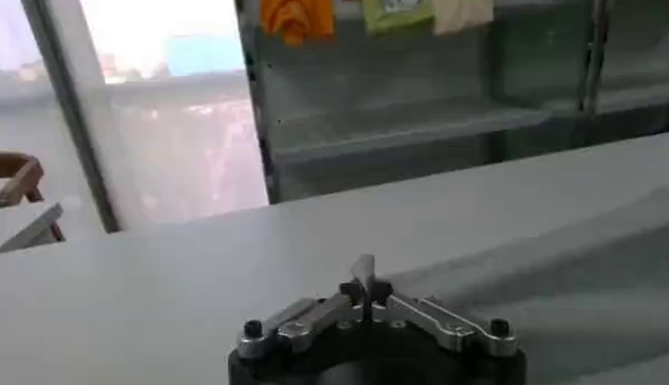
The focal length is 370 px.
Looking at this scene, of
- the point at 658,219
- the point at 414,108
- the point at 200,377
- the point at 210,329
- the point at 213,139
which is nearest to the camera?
the point at 200,377

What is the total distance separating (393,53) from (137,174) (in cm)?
114.2

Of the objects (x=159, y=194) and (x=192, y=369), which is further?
(x=159, y=194)

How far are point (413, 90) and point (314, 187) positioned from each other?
0.539 metres

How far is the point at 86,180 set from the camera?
1515mm

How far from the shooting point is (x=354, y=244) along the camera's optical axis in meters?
0.391

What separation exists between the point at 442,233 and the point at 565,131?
104.1cm

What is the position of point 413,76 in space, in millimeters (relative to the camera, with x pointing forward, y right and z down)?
(1419, 303, -445)

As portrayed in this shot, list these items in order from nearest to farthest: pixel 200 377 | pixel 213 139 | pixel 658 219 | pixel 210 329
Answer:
pixel 200 377 < pixel 210 329 < pixel 658 219 < pixel 213 139

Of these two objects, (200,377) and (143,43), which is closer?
(200,377)

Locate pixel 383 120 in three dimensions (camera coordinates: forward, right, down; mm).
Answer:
(1241, 163, -241)

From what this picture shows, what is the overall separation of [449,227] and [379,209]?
0.093 m

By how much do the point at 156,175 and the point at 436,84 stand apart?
1205mm

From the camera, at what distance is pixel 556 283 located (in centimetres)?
29.9

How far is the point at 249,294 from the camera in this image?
33.3 centimetres

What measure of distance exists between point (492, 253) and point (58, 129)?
168.0cm

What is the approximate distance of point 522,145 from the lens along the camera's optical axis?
1379mm

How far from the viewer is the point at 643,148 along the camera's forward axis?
0.584 metres

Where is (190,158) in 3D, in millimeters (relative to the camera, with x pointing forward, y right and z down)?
(1564, -605, -142)

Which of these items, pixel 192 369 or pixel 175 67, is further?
pixel 175 67

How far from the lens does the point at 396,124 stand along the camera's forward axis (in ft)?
3.862

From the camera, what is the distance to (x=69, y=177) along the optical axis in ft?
4.995

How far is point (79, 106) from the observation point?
143.3 centimetres
